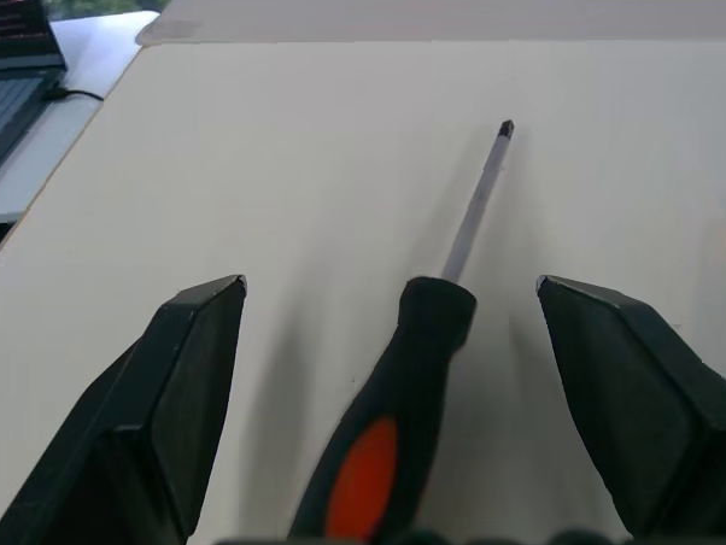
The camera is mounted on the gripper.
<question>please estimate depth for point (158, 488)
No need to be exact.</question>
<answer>6cm</answer>
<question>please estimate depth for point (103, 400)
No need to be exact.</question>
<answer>6cm</answer>
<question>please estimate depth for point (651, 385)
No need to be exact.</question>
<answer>7cm</answer>
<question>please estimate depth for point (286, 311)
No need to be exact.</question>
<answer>15cm</answer>
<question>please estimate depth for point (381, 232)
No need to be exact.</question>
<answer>17cm</answer>
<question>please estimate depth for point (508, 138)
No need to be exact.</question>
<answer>19cm</answer>
